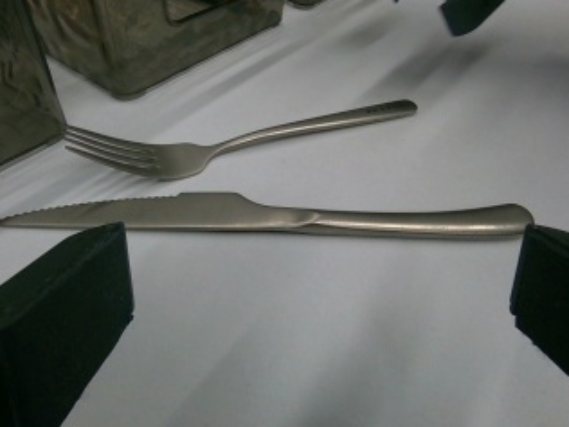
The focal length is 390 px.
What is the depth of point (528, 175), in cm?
21.4
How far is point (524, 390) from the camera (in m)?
0.137
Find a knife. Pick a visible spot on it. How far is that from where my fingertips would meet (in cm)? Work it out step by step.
Where the fingertips would meet: pixel (319, 236), depth ≈ 11.4 cm
Knife: pixel (189, 211), depth ≈ 16.6 cm
Ahead = object depth - fingertip depth = 16.6 - 11.4 = 5.2 cm
Right of the fingertips ≈ -5.0 cm
Down from the fingertips ≈ -0.7 cm
Total distance = √(ahead² + right² + down²) = √(5.2² + (-5.0)² + (-0.7)²) = 7.2 cm
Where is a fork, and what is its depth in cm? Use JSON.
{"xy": [162, 161], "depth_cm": 18.3}
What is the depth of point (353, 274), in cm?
15.9
